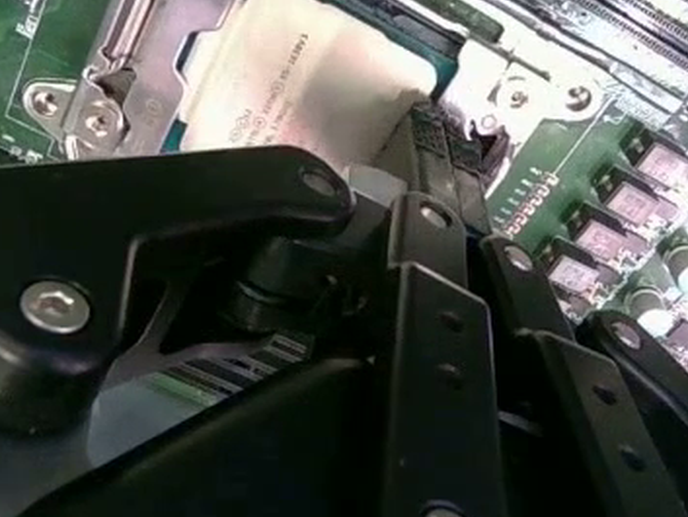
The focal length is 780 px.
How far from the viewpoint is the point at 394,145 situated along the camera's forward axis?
14.9 centimetres

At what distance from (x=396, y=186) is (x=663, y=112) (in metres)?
0.061

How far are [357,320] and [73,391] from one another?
1.59 inches

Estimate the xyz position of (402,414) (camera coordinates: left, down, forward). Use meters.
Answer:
(-0.006, 0.015, 0.074)

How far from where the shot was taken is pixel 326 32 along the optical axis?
0.139 m

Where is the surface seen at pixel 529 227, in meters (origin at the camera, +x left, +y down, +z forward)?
(-0.041, -0.007, 0.170)

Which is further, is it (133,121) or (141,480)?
(133,121)

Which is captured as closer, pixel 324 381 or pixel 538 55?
pixel 324 381

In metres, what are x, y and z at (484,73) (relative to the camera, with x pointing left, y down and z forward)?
(-0.027, -0.035, 0.144)

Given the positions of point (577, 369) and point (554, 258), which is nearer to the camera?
point (577, 369)

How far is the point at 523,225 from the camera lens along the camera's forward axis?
169 mm

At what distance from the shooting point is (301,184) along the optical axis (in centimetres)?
10.9

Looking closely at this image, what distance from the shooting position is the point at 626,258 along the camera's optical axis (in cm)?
17.3

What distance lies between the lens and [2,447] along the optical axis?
2.77 inches

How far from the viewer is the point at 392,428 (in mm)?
72

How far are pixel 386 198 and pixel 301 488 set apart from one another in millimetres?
66

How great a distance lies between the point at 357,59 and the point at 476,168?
0.032m

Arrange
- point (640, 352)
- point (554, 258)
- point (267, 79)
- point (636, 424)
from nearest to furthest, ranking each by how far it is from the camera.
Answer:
point (636, 424) < point (640, 352) < point (267, 79) < point (554, 258)

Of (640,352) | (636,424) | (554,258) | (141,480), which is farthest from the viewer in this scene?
(554,258)

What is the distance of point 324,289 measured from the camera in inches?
4.35

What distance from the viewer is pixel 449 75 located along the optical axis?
0.479 feet

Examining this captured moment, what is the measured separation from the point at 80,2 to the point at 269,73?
4.0 centimetres
